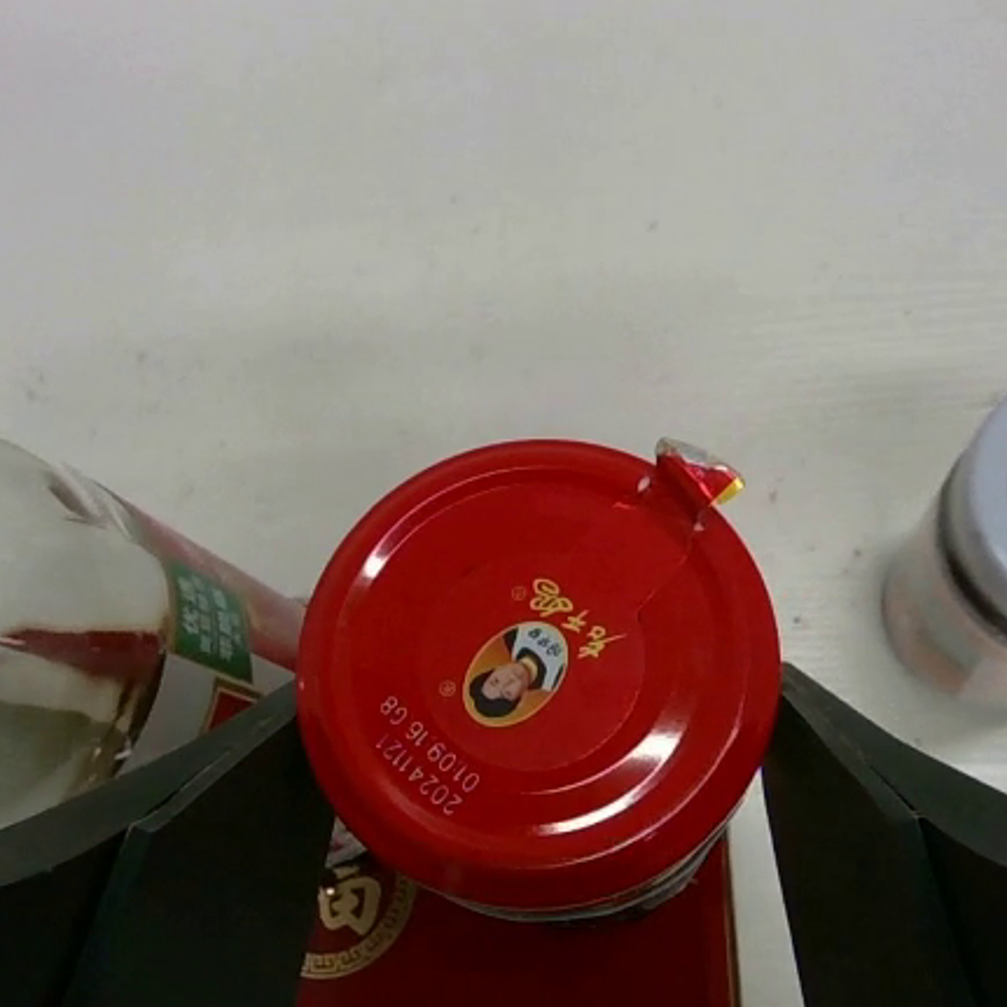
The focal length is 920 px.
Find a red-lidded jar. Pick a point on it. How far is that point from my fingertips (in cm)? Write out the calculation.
Where the fingertips would meet: pixel (550, 688), depth ~ 14.9 cm
Red-lidded jar: pixel (538, 667), depth ~ 11.7 cm
Ahead = object depth - fingertip depth = 11.7 - 14.9 = -3.2 cm
Right of the fingertips ~ 0.0 cm
Down from the fingertips ~ -0.7 cm
Distance = sqrt(ahead**2 + right**2 + down**2) = sqrt((-3.2)**2 + 0.0**2 + (-0.7)**2) = 3.3 cm
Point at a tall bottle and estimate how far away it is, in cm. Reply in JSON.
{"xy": [33, 641], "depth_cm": 12.0}
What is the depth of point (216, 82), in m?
0.38
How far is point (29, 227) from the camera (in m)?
0.37
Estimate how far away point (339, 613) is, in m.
0.12
